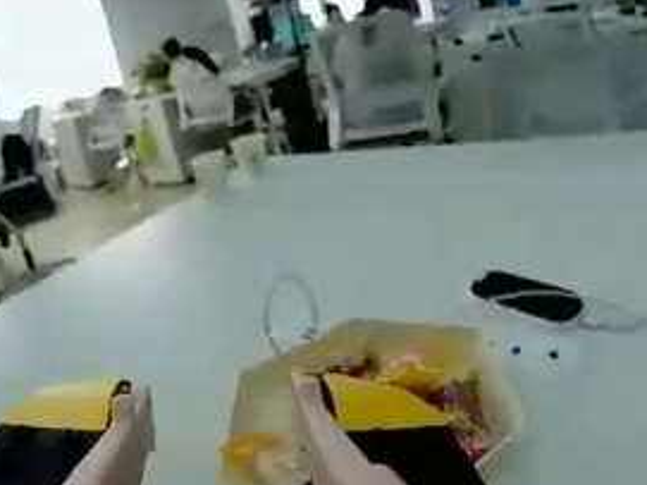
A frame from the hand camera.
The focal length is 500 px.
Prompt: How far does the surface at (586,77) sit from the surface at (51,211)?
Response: 221.3 cm

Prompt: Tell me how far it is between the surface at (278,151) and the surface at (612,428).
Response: 378.2 cm

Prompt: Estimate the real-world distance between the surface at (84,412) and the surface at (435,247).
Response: 55.5 cm

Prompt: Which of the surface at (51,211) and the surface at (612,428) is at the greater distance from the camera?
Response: the surface at (51,211)

